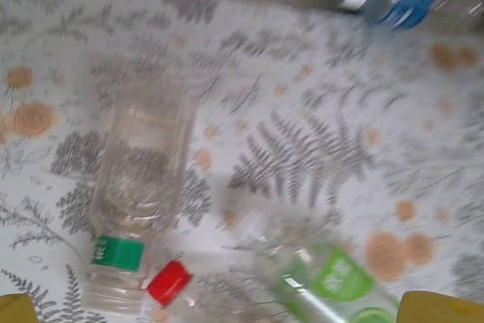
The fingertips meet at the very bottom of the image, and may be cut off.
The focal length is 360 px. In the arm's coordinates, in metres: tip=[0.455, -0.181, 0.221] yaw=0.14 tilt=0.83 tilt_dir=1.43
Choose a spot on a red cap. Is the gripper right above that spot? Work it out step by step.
Red cap: at (170, 283)
Where the gripper would land: (141, 306)
Gap right in the image ≈ 0.013 m
Gap up in the image ≈ 0.014 m
Image right, in the arm's axes = (cos(yaw), sin(yaw)) = (cos(0.14), sin(0.14)) = (0.990, 0.140)
Image up, in the arm's axes = (-sin(yaw), cos(yaw)) = (-0.140, 0.990)
Move = gap right * image right + gap up * image up = 0.013 * (0.990, 0.140) + 0.014 * (-0.140, 0.990) = (0.011, 0.016) m
New position = tip + move = (0.455, -0.181) + (0.011, 0.016) = (0.466, -0.165) m
Distance to move = sqrt(0.011^2 + 0.016^2) = 0.019 m
Lined up (within 0.02 m)? 0.019 < 0.02, so yes
